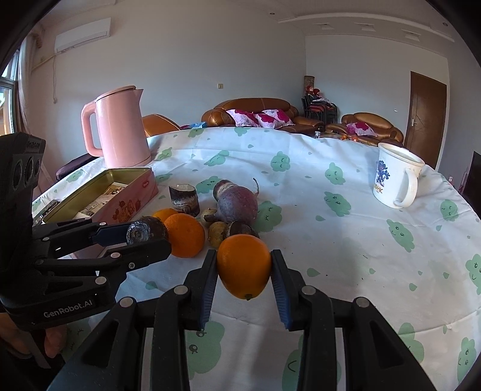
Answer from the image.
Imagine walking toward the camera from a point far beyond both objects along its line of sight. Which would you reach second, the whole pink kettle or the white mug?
the white mug
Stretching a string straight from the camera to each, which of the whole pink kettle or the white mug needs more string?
the whole pink kettle
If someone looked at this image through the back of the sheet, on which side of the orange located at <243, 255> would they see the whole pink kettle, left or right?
right
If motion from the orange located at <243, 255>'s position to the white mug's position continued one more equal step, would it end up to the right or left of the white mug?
right
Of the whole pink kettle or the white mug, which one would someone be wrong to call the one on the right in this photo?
the whole pink kettle
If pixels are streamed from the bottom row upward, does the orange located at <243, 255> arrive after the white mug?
no
